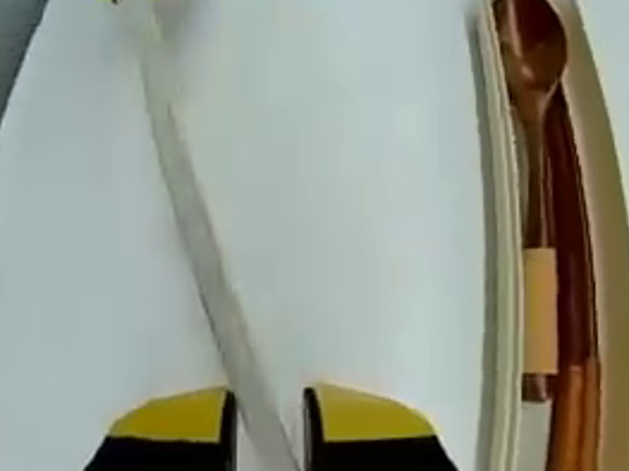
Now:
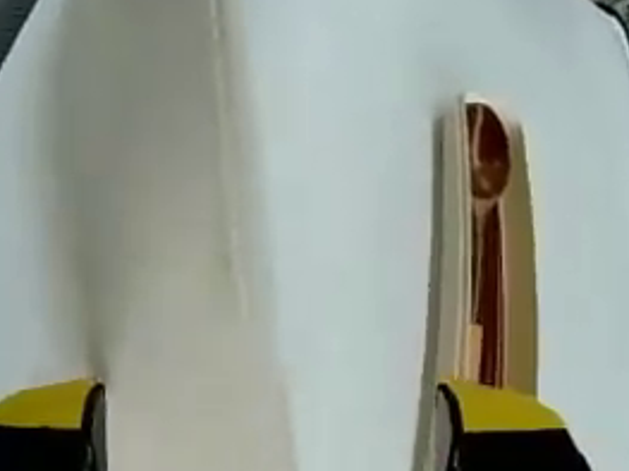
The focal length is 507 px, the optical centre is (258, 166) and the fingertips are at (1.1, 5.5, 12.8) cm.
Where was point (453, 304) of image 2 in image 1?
[504, 229]
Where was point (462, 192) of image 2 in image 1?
[499, 93]
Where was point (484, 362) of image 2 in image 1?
[564, 291]
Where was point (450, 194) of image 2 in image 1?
[490, 100]
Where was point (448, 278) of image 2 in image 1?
[499, 201]
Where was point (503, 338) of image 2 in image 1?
[591, 256]
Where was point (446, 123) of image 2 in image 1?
[478, 16]
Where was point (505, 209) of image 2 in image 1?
[574, 100]
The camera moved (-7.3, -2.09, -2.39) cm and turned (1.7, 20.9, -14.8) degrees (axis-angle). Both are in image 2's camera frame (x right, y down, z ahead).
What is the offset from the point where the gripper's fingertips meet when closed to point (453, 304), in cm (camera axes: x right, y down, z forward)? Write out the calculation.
In image 1: (504, 229)
Lens distortion: large, but it mostly cancels out here
Without the rotation = (504, 229) rotated by (-1.7, -20.9, 14.8) degrees = (281, 271)
Parallax in x = 281 − 453 = -172 px
Pixels from centre = 281 − 258 = 23 px
Depth = (focal length × move right − pixels from centre × move ahead) / parallax = (507 × (-7.3) − 23 × (-2.39)) / (-172) = (-3701.1 − (-54.97)) / (-172) = -3646.13 / (-172) = 21.2 cm
Right of the camera ≈ 8.8 cm
Down from the camera ≈ 6.3 cm
Offset = (right, down, depth) − fingertips = (8.8, 6.3, 21.2) − (1.1, 5.5, 12.8) = (7.7, 0.8, 8.4) cm
Between the fingers? no
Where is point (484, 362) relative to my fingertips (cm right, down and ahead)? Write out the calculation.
In image 1: (564, 291)
Lens distortion: large, but it mostly cancels out here
Without the rotation = (564, 291) rotated by (-1.7, -20.9, 14.8) degrees = (315, 335)
Parallax in x = 315 − 484 = -169 px
Pixels from centre = 315 − 258 = 57 px
Depth = (focal length × move right − pixels from centre × move ahead) / parallax = (507 × (-7.3) − 57 × (-2.39)) / (-169) = (-3701.1 − (-136.23)) / (-169) = -3564.87 / (-169) = 21.1 cm
Right of the camera ≈ 10.7 cm
Down from the camera ≈ 9.3 cm
Offset = (right, down, depth) − fingertips = (10.7, 9.3, 21.1) − (1.1, 5.5, 12.8) = (9.6, 3.8, 8.3) cm
Between the fingers? no
